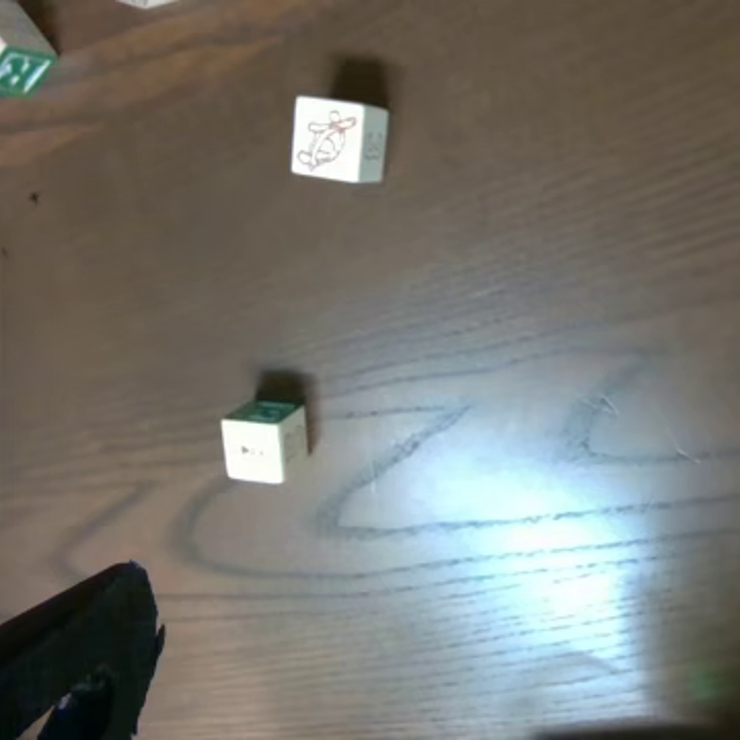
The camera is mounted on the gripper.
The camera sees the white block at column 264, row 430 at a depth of 310 mm.
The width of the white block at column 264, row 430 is 40 mm.
